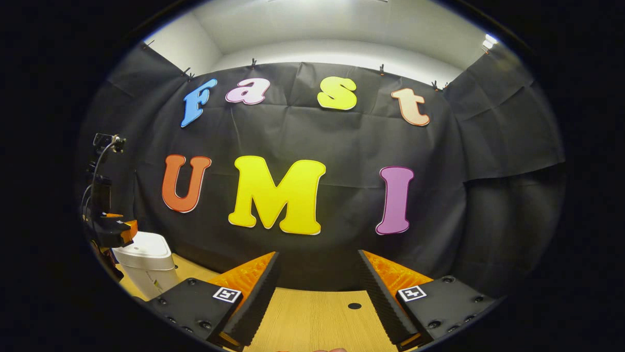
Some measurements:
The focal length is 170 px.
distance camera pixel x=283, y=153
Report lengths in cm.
around 61.9 cm
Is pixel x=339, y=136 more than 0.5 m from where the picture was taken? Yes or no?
yes
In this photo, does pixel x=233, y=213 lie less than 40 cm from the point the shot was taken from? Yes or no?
no
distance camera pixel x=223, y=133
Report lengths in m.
around 0.627 m
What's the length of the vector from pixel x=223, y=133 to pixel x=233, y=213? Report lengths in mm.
around 388 mm
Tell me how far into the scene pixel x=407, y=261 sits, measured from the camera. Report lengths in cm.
around 54.7 cm
